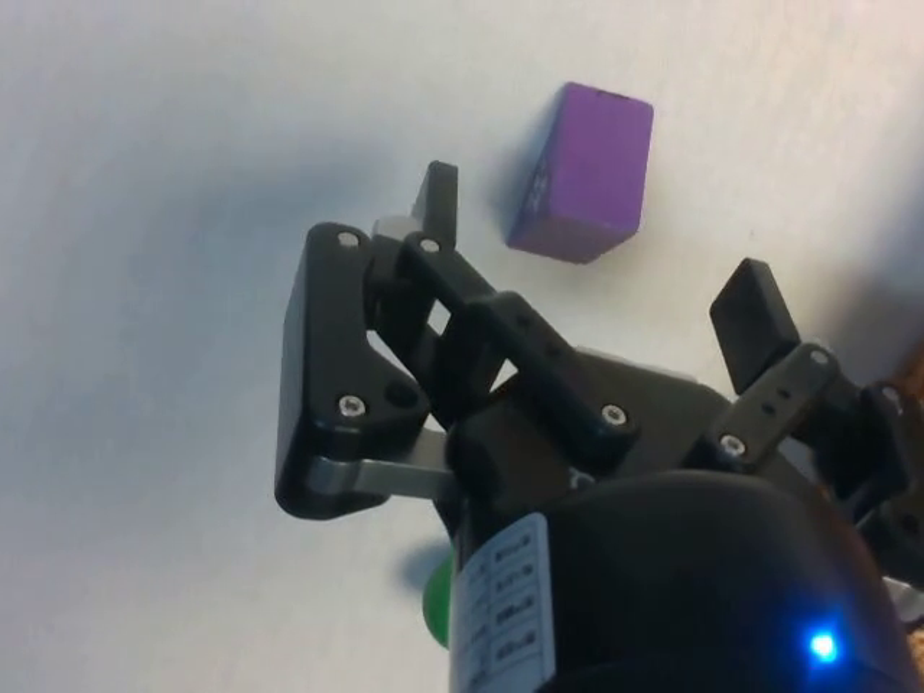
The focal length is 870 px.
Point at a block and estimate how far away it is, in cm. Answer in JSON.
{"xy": [582, 202], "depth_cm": 25.6}
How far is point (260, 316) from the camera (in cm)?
31.1
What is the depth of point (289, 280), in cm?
30.2
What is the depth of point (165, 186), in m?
0.280
